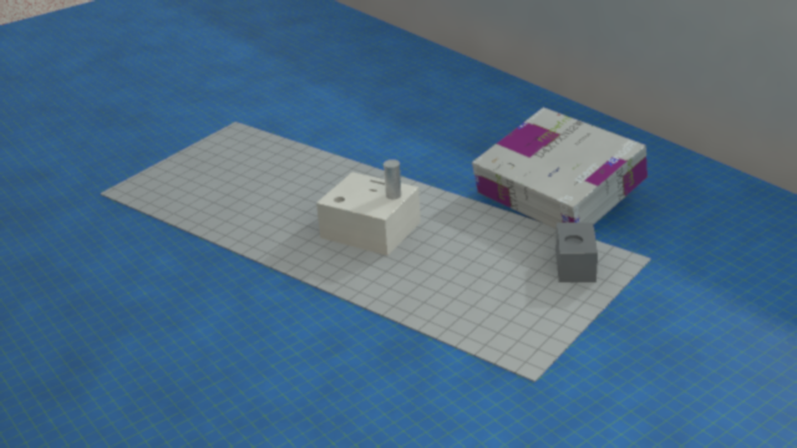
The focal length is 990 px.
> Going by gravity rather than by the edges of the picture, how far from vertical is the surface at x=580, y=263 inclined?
0 degrees.
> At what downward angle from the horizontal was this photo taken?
32 degrees.
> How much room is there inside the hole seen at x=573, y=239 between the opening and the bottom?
0.5 centimetres.
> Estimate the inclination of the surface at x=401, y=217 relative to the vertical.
0 degrees.
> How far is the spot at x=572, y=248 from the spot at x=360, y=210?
23.9 centimetres.
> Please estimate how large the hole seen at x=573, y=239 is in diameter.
2.0 centimetres.
